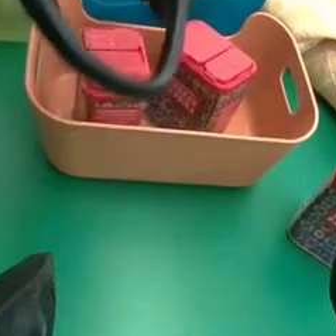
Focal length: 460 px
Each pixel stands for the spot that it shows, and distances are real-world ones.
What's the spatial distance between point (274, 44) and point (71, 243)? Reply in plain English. Straight-line distance, point (274, 44) to point (71, 243): 23.8 cm.
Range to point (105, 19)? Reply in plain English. The distance from the camera to point (105, 19) is 38.9 cm.
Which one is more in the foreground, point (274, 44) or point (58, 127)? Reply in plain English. Measured from the camera, the closer of point (274, 44) and point (58, 127) is point (58, 127).
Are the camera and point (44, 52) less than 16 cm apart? No
